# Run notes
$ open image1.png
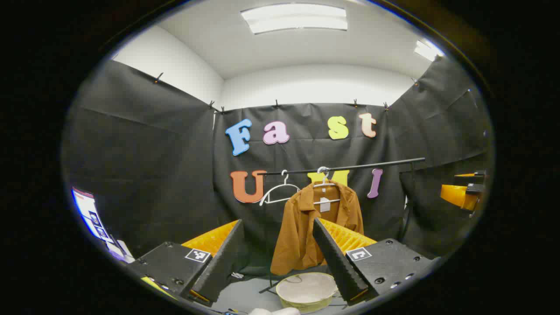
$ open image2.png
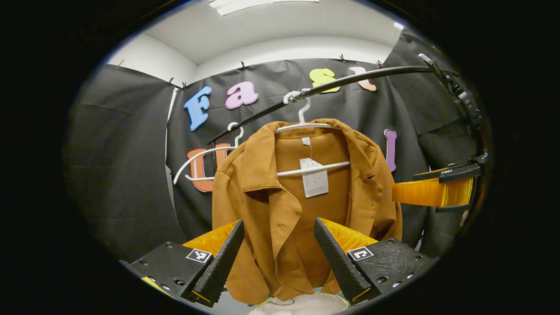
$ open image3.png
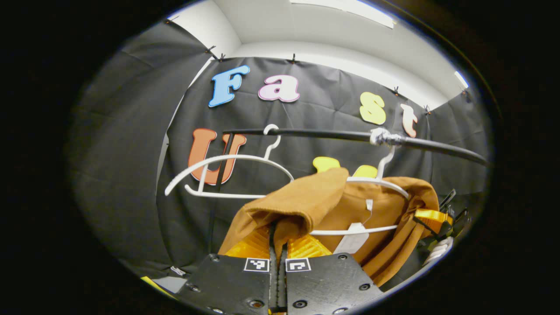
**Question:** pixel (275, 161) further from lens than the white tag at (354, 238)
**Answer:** yes

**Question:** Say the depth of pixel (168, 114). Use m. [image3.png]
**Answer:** approx. 0.529 m

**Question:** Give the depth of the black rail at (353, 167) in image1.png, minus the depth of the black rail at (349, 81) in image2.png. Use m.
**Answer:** 0.338 m

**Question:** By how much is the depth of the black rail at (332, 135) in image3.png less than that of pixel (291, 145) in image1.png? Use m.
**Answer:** 0.891 m

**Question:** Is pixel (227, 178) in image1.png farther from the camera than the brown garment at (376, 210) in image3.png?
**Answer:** yes

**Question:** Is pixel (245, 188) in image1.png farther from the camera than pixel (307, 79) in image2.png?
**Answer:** yes

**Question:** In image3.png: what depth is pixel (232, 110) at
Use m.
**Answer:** approx. 0.642 m

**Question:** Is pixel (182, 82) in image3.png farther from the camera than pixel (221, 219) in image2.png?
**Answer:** yes

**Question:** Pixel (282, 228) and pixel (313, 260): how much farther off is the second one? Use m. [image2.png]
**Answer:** approx. 0.040 m

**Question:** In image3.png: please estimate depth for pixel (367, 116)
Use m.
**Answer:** approx. 0.597 m

